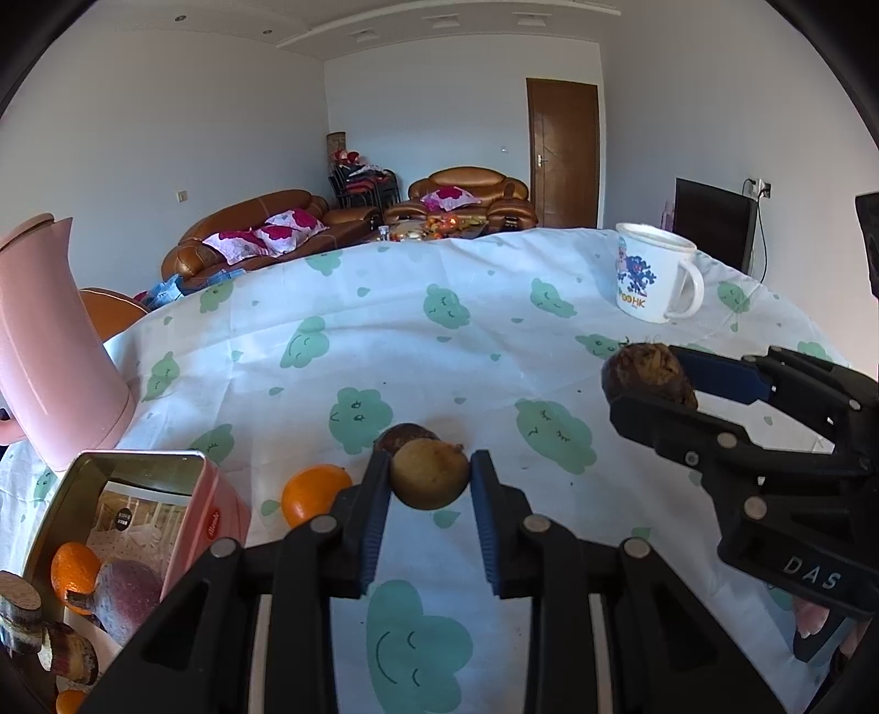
quick check: the orange at (309,494) or the small round tan-brown fruit at (428,472) closer to cam?
Pretty sure it's the small round tan-brown fruit.
Find the true width of the small round tan-brown fruit at (428,472). Report lengths in cm.
roughly 2.6 centimeters
